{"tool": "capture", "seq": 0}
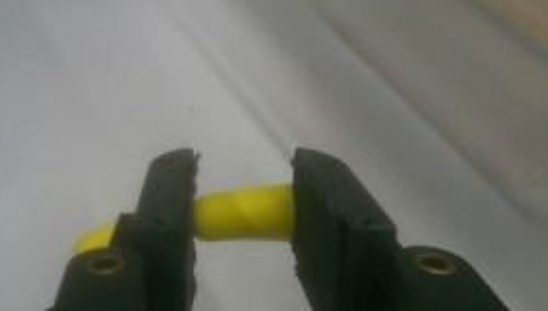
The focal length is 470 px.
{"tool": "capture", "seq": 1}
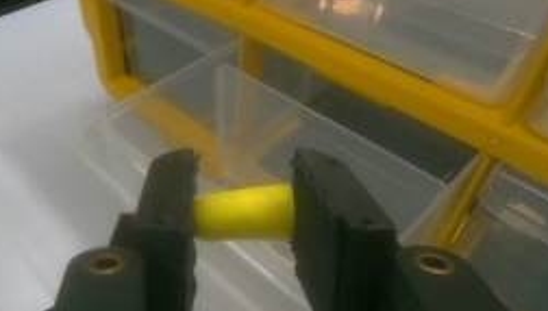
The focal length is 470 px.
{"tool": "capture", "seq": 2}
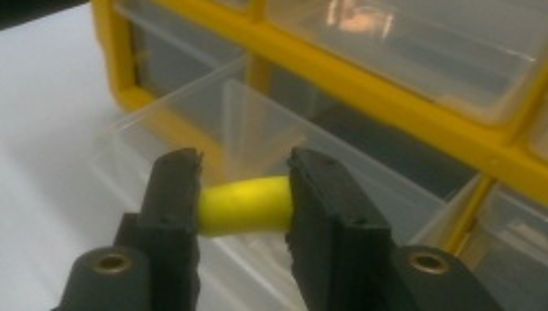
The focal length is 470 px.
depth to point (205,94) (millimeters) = 223
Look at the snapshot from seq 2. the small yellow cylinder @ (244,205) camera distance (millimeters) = 87
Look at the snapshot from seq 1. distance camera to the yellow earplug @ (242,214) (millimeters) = 87
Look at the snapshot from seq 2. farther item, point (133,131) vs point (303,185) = point (133,131)
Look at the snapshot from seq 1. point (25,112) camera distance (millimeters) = 331
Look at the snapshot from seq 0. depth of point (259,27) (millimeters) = 215
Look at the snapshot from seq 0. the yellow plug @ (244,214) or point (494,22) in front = yellow plug @ (244,214)
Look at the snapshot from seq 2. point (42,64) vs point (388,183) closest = point (388,183)
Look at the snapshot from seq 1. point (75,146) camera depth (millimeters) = 311
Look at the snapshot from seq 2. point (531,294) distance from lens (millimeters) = 198
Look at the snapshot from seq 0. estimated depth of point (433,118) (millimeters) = 199
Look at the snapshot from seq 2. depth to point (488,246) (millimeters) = 200
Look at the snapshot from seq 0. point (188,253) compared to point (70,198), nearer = point (188,253)
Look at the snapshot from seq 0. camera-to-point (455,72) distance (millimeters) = 187
